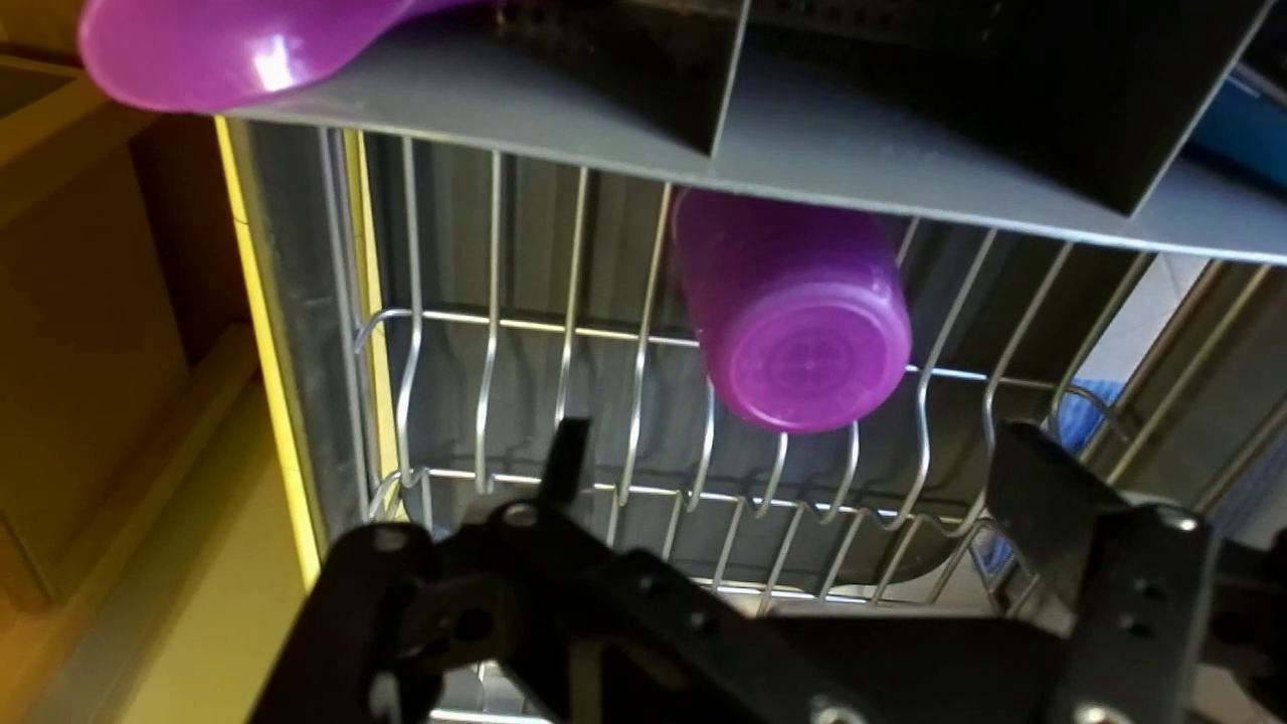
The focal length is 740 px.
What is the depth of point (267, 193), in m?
0.192
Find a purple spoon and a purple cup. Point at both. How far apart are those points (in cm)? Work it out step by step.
Purple spoon: at (203, 56), depth ≈ 13.0 cm
Purple cup: at (784, 264), depth ≈ 19.6 cm
Gap across the image ≈ 11.8 cm
Depth gap = 19.6 - 13.0 = 6.6 cm
Total distance = √(gap across the image² + depth gap²) = √(11.8² + 6.6²) = 13.5 cm
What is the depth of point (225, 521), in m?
1.178
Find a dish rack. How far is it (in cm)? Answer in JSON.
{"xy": [476, 303], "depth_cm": 29.8}
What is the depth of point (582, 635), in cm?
9.3
